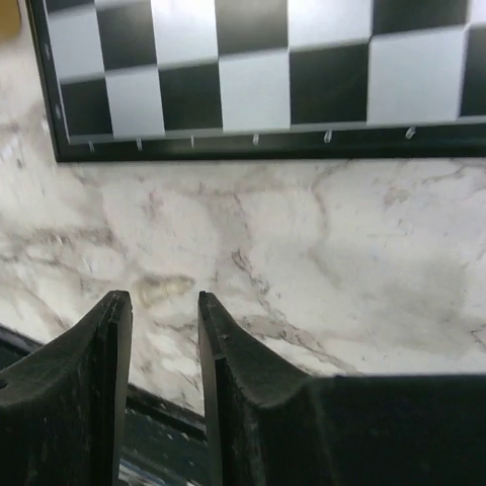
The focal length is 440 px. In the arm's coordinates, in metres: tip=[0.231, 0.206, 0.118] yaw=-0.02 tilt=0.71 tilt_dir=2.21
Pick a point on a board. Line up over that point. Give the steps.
Board: pixel (183, 78)
Spot straight below the gripper: (258, 225)
Error right in the picture ≈ -0.033 m
Error up in the picture ≈ 0.074 m
Picture right, in the arm's axes = (cos(yaw), sin(yaw)) = (cos(-0.02), sin(-0.02)) = (1.000, -0.020)
Picture up, in the arm's axes = (-sin(yaw), cos(yaw)) = (0.020, 1.000)
Move = error right × picture right + error up × picture up = -0.033 × (1.000, -0.020) + 0.074 × (0.020, 1.000) = (-0.032, 0.075) m
Goal = tip + move = (0.231, 0.206) + (-0.032, 0.075) = (0.199, 0.281) m
Distance to move = √((-0.032)² + 0.075²) = 0.082 m
Already lined up (within 0.02 m)? 0.082 ≥ 0.02, so no
